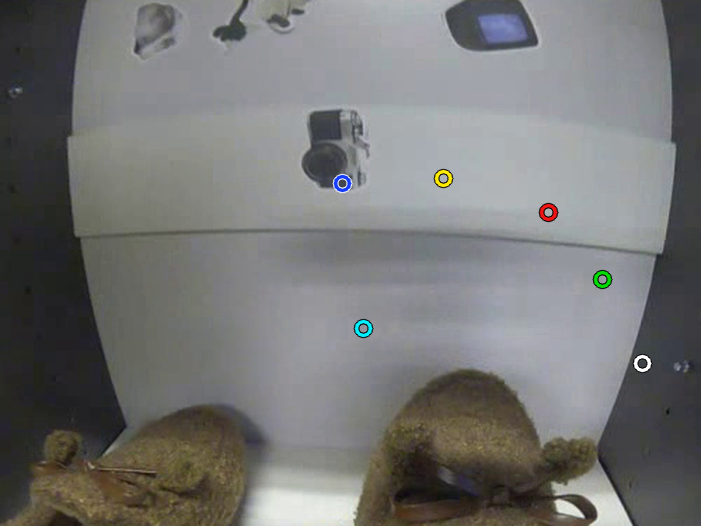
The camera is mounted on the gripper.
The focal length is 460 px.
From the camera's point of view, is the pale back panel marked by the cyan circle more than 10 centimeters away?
yes

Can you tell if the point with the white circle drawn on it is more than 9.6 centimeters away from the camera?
yes

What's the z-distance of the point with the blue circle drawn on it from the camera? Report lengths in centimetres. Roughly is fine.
25

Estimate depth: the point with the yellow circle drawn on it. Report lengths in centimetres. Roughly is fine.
24

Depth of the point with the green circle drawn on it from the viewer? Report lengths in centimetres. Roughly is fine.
24

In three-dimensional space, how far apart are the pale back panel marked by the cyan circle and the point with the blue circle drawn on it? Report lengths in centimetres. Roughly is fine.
10

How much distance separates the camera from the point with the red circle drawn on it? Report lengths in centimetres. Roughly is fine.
24

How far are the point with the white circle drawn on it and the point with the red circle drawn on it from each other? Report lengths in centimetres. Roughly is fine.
12

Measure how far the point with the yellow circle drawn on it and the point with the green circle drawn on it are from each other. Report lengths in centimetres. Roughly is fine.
11

